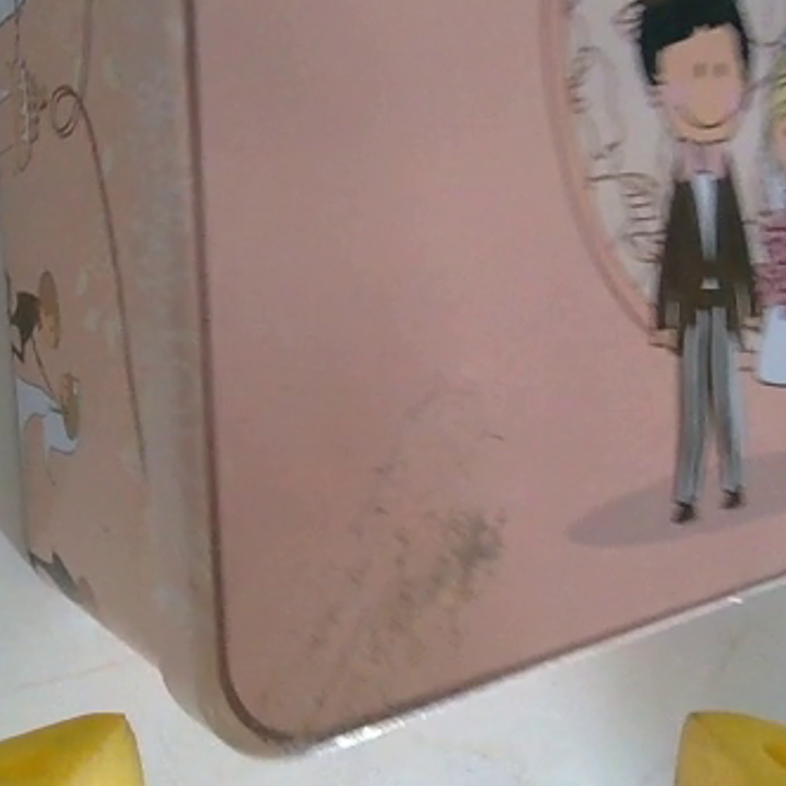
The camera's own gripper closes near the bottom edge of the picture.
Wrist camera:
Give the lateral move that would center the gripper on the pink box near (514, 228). 1.6 cm to the right
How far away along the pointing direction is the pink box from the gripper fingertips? approximately 6.7 cm
